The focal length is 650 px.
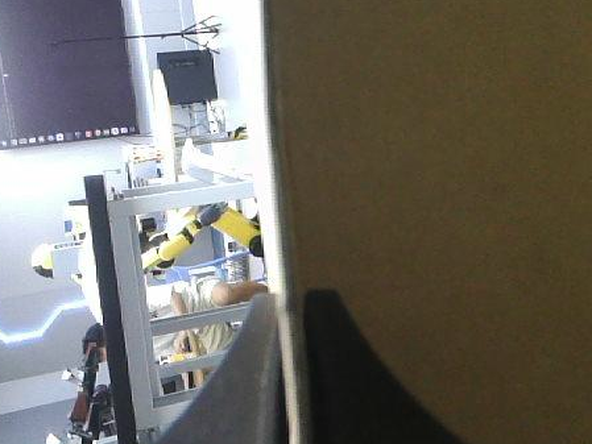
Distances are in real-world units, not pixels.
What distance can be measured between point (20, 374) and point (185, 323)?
2873mm

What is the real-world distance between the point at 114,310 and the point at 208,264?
8.631ft

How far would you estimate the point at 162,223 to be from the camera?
331.5 centimetres

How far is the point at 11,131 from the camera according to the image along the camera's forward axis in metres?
4.71

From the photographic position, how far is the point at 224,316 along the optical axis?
2.75 metres

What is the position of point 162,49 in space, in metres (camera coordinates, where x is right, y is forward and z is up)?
(-1.012, 4.871, 1.315)

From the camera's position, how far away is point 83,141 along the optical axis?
15.872 ft

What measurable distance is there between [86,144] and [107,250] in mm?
3278

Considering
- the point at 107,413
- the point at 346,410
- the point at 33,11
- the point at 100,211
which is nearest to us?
the point at 346,410

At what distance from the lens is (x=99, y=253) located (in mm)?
1800

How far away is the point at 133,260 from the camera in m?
1.83

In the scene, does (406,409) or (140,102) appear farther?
(140,102)

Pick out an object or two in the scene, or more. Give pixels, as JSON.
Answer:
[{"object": "brown board", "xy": [495, 150]}]

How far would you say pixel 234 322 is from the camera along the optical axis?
2784mm

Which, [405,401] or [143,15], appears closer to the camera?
[405,401]

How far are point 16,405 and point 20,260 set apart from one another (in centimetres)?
106.9

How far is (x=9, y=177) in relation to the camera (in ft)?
15.63

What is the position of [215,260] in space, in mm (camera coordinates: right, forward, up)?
(-561, 4576, -265)
